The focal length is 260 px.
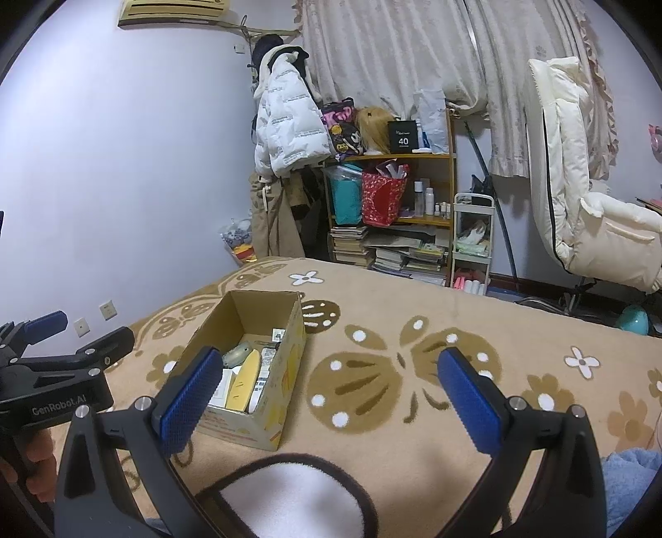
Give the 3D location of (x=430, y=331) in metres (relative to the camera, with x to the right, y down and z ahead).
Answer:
(0.193, 0.109, 0.454)

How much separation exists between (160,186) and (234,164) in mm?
516

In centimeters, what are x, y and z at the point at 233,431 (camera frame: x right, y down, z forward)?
(-11.9, 19.6, 26.0)

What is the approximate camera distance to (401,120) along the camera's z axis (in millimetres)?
1019

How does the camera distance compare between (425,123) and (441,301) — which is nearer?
(441,301)

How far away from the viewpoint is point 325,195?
4.902 ft

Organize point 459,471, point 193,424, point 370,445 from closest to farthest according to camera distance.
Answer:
point 193,424, point 459,471, point 370,445

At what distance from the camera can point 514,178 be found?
1.011 metres

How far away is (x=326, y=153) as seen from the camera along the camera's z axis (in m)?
1.040

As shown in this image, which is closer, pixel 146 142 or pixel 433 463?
pixel 433 463

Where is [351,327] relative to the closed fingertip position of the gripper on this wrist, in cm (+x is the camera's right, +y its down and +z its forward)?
(4.3, 6.8, 36.8)

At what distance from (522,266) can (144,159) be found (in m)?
2.204

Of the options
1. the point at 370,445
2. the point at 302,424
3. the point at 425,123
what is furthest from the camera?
the point at 425,123

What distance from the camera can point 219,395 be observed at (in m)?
0.331

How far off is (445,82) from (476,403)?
4.480 feet

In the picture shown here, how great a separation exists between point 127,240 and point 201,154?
26.36 inches

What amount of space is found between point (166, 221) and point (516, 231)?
6.405 ft

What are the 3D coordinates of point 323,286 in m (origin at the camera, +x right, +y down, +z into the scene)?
(-0.014, 0.029, 0.662)

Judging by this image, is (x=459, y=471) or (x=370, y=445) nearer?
(x=459, y=471)

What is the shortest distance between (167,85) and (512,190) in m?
2.054

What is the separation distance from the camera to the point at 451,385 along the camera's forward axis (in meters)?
0.091

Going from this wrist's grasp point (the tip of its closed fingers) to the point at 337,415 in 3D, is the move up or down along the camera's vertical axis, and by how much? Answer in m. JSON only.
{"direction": "down", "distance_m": 0.166}

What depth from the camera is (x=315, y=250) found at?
158.2 centimetres

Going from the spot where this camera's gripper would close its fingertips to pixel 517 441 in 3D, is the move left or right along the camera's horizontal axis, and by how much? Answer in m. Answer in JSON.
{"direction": "right", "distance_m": 0.054}

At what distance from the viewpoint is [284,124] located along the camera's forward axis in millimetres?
986

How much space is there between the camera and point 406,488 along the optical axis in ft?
0.690

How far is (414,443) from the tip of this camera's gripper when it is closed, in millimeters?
254
